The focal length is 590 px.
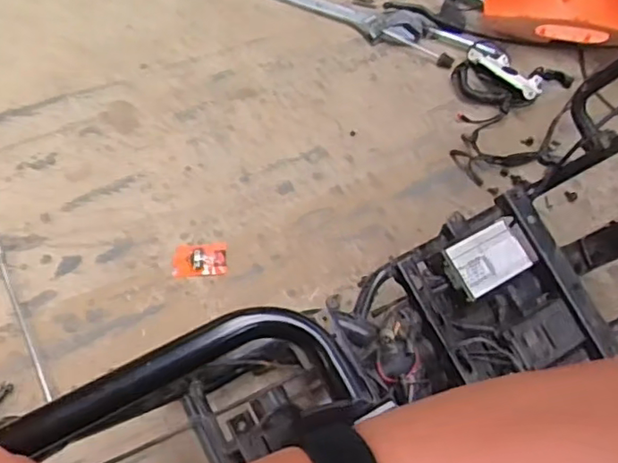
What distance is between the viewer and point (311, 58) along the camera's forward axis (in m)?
1.074

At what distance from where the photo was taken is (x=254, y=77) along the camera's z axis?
1.045 meters

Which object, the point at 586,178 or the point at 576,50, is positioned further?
the point at 576,50

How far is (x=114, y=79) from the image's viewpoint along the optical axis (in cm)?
101.8

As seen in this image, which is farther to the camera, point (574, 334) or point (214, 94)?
point (214, 94)

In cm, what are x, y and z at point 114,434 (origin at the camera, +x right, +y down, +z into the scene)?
(-23.3, 24.4, 70.6)

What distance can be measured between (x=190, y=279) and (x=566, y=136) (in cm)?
63.9

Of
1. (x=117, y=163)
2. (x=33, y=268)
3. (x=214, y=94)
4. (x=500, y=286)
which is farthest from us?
(x=214, y=94)

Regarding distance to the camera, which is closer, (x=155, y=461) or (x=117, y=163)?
(x=155, y=461)

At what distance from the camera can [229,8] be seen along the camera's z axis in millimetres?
1135

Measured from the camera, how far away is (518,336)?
71.9 cm

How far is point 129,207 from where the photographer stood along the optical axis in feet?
2.868

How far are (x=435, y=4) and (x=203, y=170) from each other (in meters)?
0.582

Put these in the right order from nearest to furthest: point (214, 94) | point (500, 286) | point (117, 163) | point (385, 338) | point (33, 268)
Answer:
point (385, 338) → point (500, 286) → point (33, 268) → point (117, 163) → point (214, 94)

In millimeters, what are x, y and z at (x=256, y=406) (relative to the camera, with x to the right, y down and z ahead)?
(-53, 175, 594)

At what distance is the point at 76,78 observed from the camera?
1.017 m

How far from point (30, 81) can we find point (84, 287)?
431 millimetres

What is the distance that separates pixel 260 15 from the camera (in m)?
1.127

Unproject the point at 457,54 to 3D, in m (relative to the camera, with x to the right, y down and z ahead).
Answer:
(0.265, -0.317, 1.059)

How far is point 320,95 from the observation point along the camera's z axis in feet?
3.378

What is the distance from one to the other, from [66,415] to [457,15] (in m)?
1.057

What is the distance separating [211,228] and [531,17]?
650 millimetres

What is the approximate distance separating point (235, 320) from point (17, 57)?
3.094 feet
